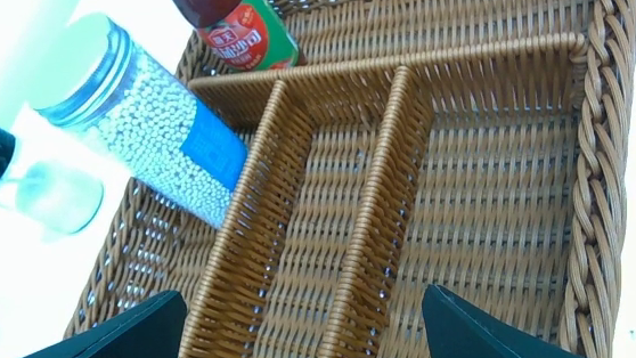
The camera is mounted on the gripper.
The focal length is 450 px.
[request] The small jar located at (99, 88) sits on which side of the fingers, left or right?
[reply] Should be left.
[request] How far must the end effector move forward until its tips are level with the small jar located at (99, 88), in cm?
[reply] 10.1cm more.
